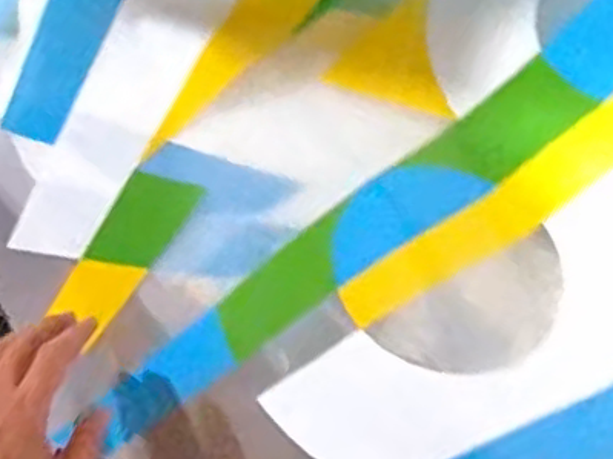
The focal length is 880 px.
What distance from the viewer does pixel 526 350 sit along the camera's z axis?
66.4cm

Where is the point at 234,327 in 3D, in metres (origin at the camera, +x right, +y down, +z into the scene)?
(-0.056, 0.073, 0.664)

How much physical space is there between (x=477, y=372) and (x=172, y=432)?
0.22 meters

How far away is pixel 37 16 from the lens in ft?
2.35

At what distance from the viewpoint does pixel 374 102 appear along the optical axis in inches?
30.14

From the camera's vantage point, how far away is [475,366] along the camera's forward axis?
0.66 m

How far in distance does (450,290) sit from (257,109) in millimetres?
220

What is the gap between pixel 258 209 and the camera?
71.3 centimetres

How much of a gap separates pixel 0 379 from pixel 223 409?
0.560 ft

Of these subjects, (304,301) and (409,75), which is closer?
(304,301)

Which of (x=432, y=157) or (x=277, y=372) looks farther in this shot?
(x=432, y=157)

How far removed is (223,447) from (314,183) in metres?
0.23

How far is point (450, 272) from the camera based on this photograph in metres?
0.68

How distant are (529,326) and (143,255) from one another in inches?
11.62

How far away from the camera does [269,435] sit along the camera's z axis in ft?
2.10

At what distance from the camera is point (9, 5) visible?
0.72 meters

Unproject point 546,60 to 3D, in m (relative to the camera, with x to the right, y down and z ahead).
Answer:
(0.199, -0.144, 0.758)

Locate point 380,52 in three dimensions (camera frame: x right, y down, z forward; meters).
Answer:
(0.063, -0.158, 0.782)

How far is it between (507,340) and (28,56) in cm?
43.8

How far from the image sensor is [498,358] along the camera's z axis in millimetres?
661

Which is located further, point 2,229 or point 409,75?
point 409,75
